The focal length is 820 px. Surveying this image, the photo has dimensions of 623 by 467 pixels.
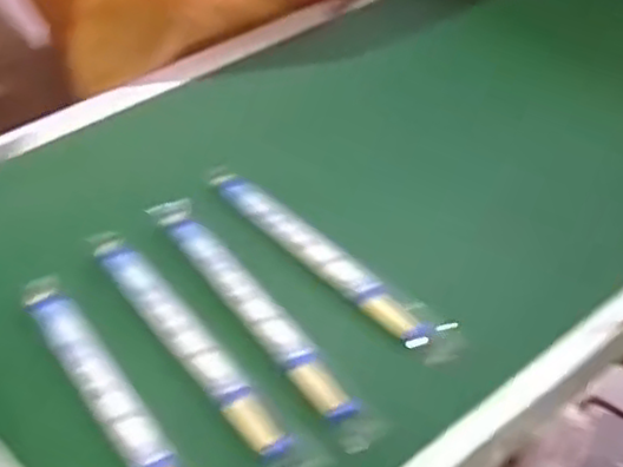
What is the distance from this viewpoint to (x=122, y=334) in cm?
49.4

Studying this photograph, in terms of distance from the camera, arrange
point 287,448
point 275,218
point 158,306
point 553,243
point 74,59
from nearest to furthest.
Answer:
point 287,448
point 158,306
point 275,218
point 74,59
point 553,243

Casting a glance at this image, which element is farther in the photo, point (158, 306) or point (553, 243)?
point (553, 243)

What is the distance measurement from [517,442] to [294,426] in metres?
0.133

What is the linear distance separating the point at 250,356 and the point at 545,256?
0.368 m

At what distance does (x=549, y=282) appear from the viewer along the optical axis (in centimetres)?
74.6

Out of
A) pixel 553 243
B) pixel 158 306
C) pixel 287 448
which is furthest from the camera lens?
pixel 553 243

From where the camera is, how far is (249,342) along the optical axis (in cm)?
49.0

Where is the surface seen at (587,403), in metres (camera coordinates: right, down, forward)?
(0.377, 0.233, 1.115)

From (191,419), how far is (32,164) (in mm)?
263

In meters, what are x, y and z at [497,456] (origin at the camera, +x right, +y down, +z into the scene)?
(0.107, 0.129, 0.471)

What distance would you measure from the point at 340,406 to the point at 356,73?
360mm

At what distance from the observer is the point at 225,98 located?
27.08 inches

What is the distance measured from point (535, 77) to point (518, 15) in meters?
0.063

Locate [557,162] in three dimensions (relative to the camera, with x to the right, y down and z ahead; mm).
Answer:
(223, -65, 741)

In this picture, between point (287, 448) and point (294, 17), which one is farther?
point (294, 17)

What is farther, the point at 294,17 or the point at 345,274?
the point at 294,17

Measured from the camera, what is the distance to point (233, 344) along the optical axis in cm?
49.0

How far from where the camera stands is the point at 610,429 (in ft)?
3.711

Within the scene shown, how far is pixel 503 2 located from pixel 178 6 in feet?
1.001

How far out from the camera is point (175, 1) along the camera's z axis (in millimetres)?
661

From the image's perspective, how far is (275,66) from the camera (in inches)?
28.00

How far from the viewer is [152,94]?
2.218ft
